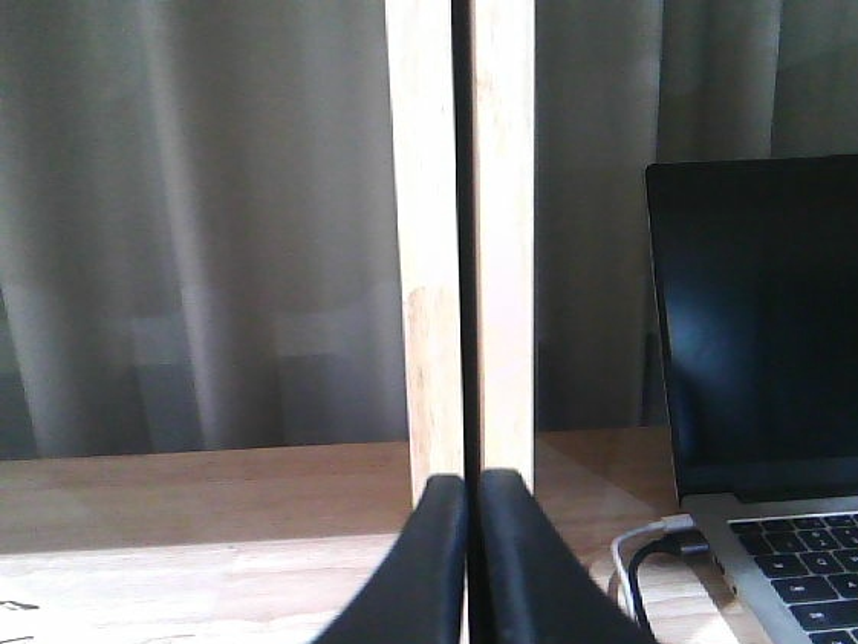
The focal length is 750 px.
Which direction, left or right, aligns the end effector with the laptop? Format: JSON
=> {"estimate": "right"}
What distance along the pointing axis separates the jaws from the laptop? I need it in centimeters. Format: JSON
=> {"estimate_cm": 31.7}
